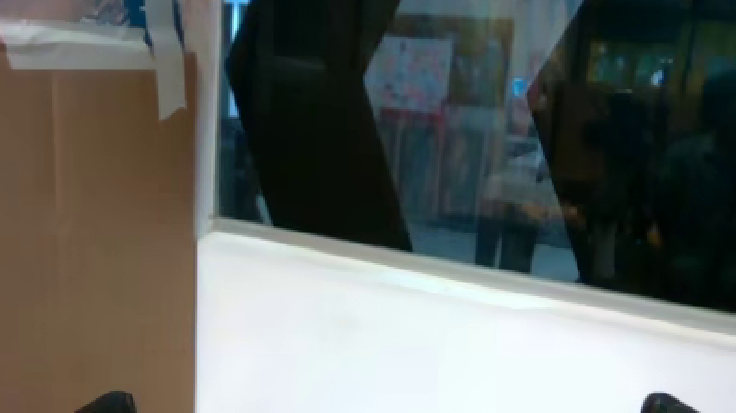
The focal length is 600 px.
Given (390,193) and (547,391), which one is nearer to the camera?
(547,391)

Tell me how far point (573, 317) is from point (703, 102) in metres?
0.27

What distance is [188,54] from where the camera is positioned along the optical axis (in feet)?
2.50

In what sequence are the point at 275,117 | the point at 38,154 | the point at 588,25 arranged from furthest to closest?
the point at 275,117 → the point at 588,25 → the point at 38,154

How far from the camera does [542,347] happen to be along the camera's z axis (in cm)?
69.2

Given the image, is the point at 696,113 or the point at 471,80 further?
the point at 471,80

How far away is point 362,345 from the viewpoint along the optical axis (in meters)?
0.78

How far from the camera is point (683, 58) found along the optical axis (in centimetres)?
62.5

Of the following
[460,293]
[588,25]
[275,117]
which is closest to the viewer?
[588,25]

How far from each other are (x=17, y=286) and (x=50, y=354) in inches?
3.58

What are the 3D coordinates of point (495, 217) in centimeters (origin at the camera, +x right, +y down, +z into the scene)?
(15.5, 1.4, 72.5)

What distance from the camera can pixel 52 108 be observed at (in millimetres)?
589

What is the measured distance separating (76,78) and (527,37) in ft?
1.58

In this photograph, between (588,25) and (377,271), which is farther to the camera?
(377,271)

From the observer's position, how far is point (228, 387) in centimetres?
86.7

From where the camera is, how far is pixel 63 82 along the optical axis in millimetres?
597

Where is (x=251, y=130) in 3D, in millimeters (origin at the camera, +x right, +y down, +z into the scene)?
(-159, -104, 829)

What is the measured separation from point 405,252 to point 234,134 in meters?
0.29

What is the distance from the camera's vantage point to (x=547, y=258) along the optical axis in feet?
2.33

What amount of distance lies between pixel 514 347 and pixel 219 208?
1.459ft

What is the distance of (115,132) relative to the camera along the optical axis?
2.195ft

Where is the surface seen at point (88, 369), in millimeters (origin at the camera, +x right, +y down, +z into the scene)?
(-316, 184, 681)

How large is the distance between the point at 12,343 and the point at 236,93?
411 millimetres
